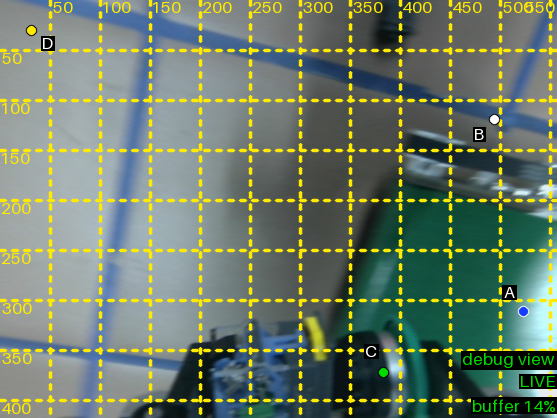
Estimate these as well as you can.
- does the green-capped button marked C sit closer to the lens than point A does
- yes
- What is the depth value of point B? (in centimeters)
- About 27.7 centimeters.
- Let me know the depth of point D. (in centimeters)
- Estimated at 23.2 centimeters.
